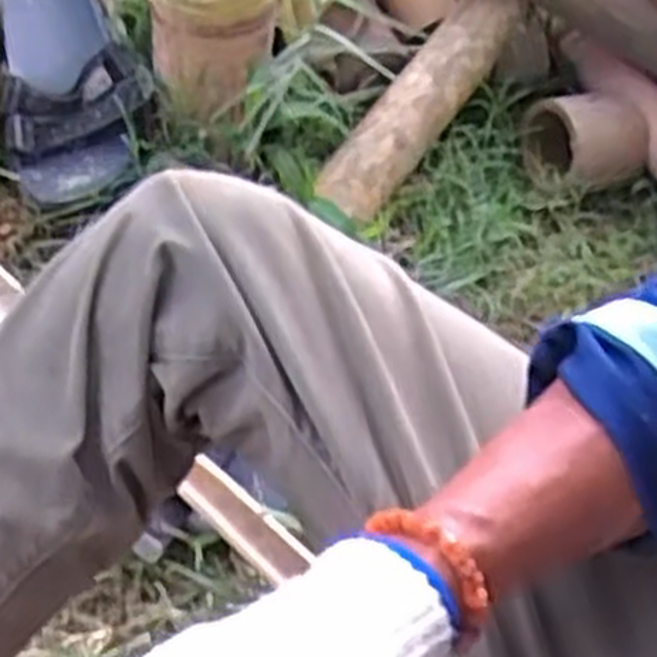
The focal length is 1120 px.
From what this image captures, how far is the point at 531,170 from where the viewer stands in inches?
38.21

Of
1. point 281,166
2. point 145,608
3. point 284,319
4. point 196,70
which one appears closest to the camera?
point 284,319

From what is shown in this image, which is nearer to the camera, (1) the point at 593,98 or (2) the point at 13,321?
(2) the point at 13,321

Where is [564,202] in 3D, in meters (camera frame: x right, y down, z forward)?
(0.198, -0.108, 0.969)

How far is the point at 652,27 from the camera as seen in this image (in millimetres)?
1010

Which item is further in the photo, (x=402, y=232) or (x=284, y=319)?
(x=402, y=232)

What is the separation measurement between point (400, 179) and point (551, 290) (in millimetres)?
154

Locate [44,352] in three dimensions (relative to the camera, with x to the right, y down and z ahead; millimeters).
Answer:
(-137, 12, 530)

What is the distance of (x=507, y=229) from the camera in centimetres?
94.4

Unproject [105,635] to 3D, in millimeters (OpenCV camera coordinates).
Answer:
(-142, 194, 712)

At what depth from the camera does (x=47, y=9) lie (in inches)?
36.75

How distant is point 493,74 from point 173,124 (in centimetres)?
30.9

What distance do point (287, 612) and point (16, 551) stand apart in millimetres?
182

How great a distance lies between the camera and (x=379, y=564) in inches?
15.03

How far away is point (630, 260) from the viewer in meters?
0.963

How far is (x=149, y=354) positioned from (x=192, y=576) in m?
0.265

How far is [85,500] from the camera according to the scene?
518 millimetres

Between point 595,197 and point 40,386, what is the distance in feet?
1.967

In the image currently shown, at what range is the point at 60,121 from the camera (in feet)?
2.821

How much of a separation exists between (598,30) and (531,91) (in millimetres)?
80

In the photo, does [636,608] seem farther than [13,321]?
No

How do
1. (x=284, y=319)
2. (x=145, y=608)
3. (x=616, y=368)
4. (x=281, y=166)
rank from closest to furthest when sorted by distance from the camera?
(x=616, y=368) → (x=284, y=319) → (x=145, y=608) → (x=281, y=166)

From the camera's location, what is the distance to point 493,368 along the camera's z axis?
1.707ft
